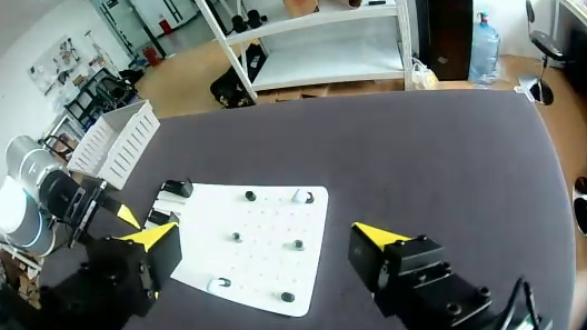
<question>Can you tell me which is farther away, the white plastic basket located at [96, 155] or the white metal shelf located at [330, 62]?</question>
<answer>the white metal shelf</answer>
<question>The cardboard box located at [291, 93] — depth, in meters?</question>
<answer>1.645 m</answer>
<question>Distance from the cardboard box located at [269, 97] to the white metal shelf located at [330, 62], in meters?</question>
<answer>0.516 m</answer>
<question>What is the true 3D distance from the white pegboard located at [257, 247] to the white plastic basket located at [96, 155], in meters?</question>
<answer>0.714 m</answer>
